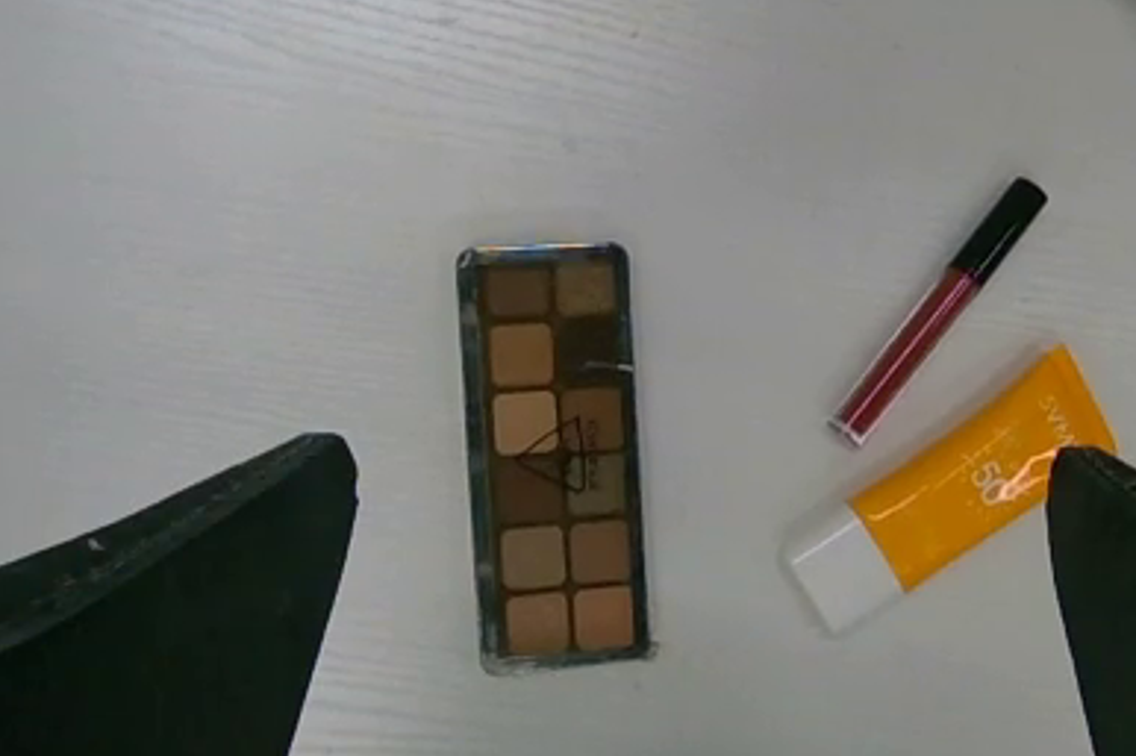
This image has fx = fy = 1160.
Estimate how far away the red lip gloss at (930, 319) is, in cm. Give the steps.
Actual size ≈ 10.3 cm
Edge pixels: (842, 434), (1035, 184)
Apparent size = √((1035 − 842)² + (434 − 184)²) = 316 px
Distance from the camera = focal length × actual size / apparent size = 1160 × 10.3 / 316 = 37.8 cm
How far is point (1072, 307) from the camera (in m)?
0.39
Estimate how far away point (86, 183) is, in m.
0.33
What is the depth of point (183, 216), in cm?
33.7
